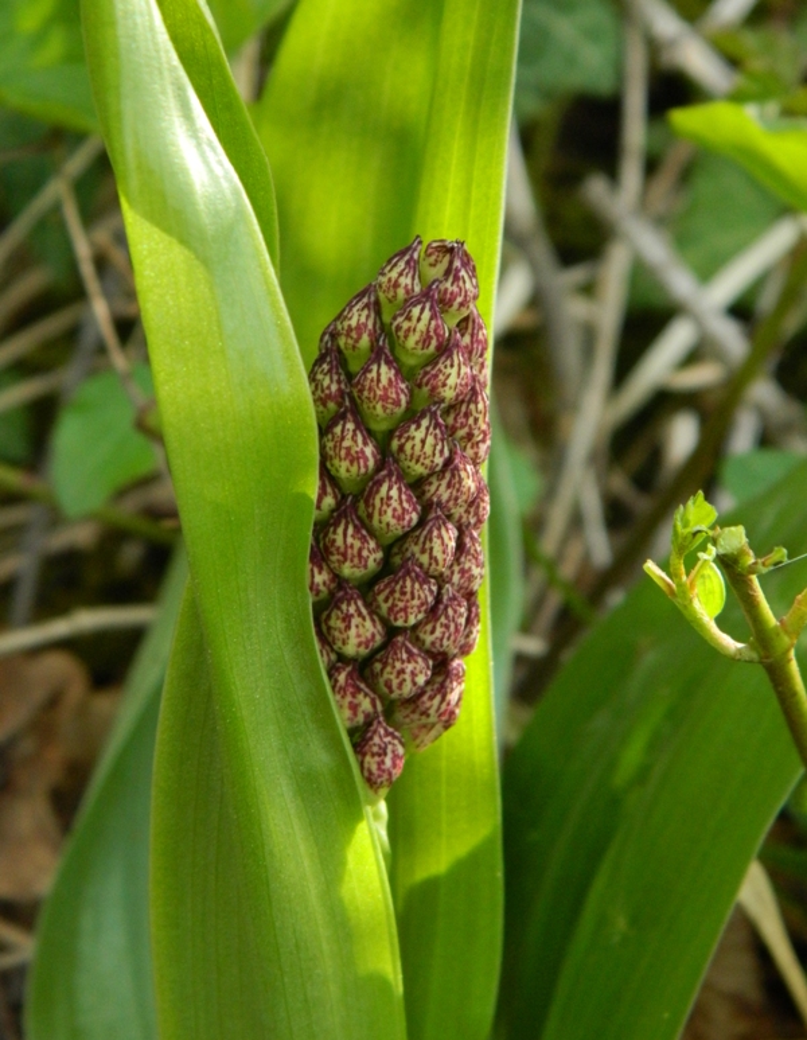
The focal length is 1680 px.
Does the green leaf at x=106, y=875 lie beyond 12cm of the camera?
yep
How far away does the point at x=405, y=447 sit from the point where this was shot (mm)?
174mm
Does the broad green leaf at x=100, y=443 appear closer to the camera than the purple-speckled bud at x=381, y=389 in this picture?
nope
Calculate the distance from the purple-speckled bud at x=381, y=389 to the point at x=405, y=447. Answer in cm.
0.7cm
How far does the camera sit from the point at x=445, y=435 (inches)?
6.9in
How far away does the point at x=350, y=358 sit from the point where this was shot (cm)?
17.6cm
